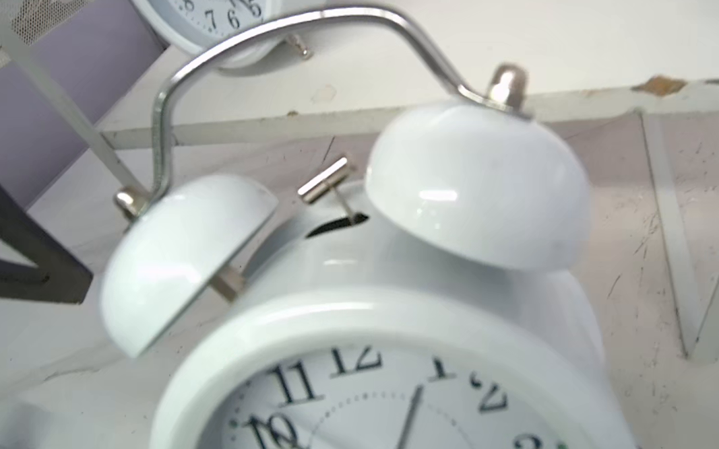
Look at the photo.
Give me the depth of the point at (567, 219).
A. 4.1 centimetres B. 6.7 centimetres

B. 6.7 centimetres

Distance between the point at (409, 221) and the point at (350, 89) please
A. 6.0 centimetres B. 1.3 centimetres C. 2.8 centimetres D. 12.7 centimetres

D. 12.7 centimetres

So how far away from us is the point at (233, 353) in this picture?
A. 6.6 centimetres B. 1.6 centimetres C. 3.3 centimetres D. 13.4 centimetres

A. 6.6 centimetres

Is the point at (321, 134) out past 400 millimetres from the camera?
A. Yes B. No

B. No

